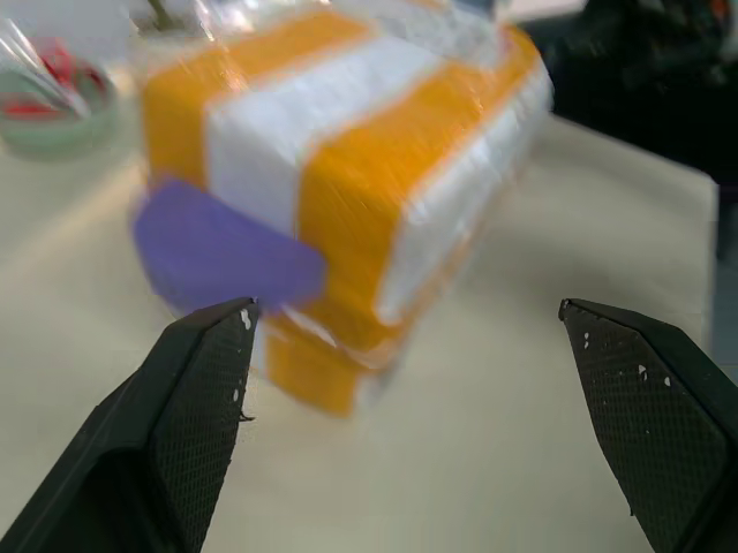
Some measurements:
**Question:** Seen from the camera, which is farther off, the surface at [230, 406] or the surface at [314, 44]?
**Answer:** the surface at [314, 44]

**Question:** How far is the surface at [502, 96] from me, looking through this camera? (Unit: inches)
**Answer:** 10.5 in

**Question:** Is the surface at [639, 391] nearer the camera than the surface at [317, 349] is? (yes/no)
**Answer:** yes

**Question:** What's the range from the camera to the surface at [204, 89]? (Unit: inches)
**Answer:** 8.3 in

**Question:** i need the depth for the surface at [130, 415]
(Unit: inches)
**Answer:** 2.3 in

